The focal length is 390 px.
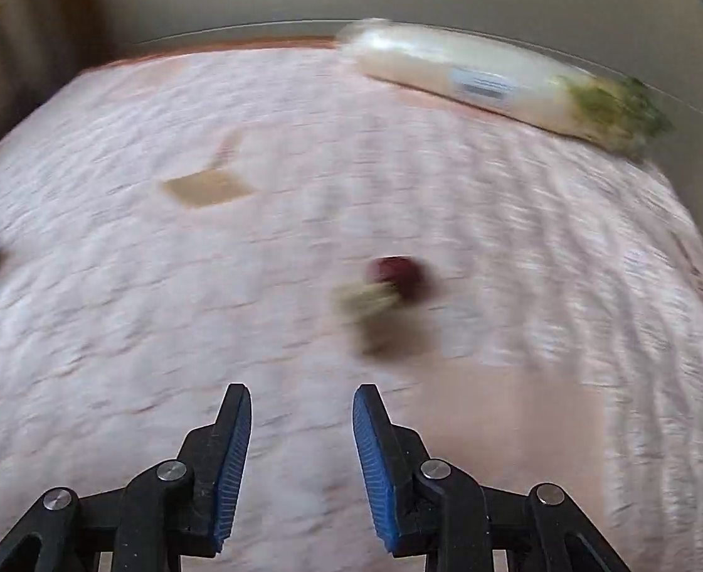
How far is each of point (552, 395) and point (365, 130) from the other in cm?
24.5

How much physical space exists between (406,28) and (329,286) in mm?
294

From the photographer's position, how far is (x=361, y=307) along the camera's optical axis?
16.9 cm

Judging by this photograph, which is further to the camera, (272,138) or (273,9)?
(273,9)

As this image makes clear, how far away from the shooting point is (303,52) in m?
0.441

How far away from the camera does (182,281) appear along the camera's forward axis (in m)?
0.205

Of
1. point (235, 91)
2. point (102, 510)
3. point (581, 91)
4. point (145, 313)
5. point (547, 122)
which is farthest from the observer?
point (235, 91)

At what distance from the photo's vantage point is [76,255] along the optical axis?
8.50 inches

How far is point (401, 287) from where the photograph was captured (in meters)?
0.205

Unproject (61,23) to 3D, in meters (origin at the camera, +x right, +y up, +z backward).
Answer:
(-0.547, 0.543, -0.472)

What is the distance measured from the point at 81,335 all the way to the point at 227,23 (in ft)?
2.280

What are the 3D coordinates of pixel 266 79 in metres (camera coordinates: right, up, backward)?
(-0.088, 0.233, -0.382)

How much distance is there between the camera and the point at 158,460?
141mm

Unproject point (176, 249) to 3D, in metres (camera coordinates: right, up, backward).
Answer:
(-0.107, 0.023, -0.220)

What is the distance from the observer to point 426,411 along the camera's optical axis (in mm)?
162

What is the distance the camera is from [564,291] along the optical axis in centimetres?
20.6

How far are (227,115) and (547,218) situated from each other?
0.291m

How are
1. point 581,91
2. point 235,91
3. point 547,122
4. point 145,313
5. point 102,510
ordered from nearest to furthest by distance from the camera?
point 102,510 < point 145,313 < point 581,91 < point 547,122 < point 235,91

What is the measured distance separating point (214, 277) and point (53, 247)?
0.143m

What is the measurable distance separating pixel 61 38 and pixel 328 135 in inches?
27.19

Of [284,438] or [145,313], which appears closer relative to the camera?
[284,438]

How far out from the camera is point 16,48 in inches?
15.93

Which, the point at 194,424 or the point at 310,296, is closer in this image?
the point at 194,424
